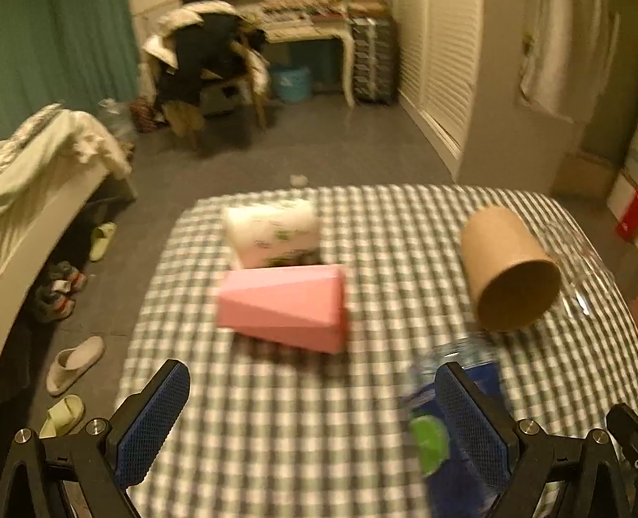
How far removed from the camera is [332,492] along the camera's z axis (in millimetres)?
155

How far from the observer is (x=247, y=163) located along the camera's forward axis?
153.1 cm

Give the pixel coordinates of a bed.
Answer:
(6, 218)

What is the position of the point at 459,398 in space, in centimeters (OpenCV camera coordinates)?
(4.8, 4.7, 8.6)

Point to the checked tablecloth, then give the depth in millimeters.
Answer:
(303, 456), 175 millimeters

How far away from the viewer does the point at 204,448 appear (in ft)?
0.59

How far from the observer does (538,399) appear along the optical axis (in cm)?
18.5

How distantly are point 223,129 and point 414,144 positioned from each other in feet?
4.25

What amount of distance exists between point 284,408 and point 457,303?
0.18 metres

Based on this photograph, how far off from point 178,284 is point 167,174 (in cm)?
156.2

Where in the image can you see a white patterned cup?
[272,237]

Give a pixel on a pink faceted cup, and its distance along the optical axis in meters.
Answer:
[284, 308], 0.203 meters

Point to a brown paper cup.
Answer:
(508, 271)

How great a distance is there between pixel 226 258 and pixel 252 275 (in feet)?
0.32

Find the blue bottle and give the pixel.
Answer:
[444,432]

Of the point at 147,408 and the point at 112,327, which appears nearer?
the point at 147,408

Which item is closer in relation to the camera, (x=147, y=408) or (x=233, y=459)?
(x=147, y=408)

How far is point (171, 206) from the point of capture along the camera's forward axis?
1310mm

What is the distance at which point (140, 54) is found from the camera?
200.8 cm

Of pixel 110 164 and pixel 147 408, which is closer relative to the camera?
pixel 147 408

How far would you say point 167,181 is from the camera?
148.5cm

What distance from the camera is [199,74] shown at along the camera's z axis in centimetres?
117.9

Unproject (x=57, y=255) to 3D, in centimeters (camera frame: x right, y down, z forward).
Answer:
(-127.7, -4.2, 105.0)
